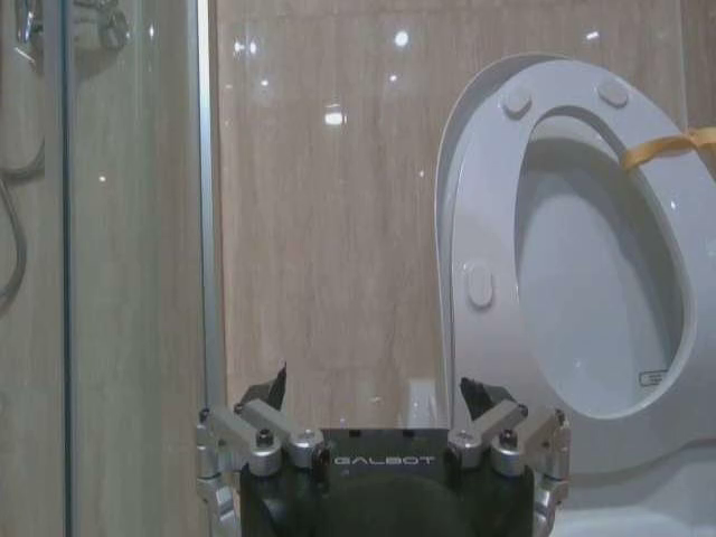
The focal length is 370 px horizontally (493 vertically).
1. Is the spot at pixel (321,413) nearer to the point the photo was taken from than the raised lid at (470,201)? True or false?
False.
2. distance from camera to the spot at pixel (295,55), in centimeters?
75.5 cm.
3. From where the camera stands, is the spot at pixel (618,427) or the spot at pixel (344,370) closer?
The spot at pixel (618,427).
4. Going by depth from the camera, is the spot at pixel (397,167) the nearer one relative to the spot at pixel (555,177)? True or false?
False.
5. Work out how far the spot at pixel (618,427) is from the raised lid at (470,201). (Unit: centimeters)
26.5 cm.
